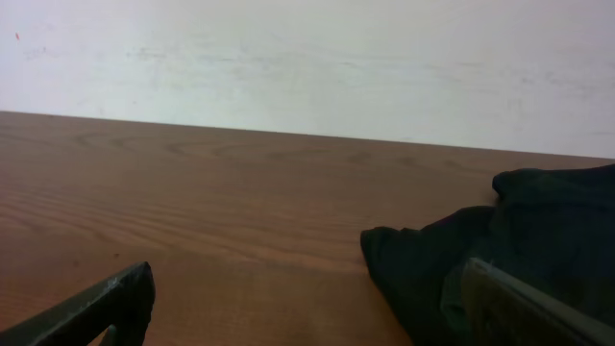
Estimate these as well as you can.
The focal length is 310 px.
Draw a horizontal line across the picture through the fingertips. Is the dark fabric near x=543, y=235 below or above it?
above

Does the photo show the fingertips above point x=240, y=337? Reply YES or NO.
YES

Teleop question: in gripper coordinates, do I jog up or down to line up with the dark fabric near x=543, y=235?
down

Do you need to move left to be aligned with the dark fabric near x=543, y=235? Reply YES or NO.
NO

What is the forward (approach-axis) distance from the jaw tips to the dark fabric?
17.6 cm

